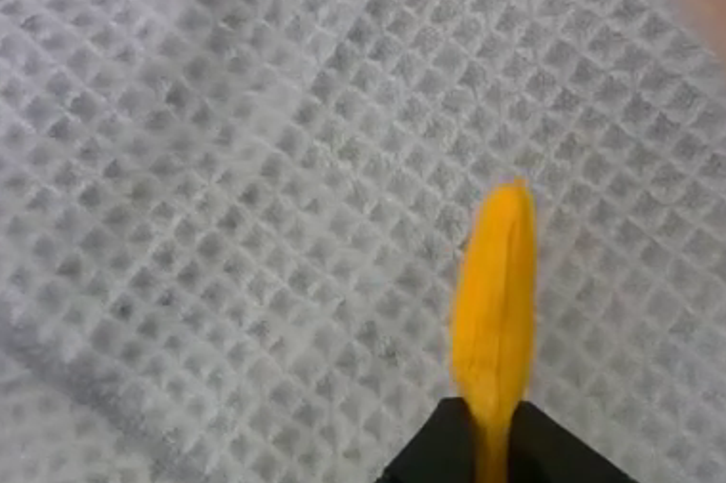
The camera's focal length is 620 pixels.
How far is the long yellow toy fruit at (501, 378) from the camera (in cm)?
10.9
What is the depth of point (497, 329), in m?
0.105
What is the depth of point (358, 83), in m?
0.143
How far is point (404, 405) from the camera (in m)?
0.136
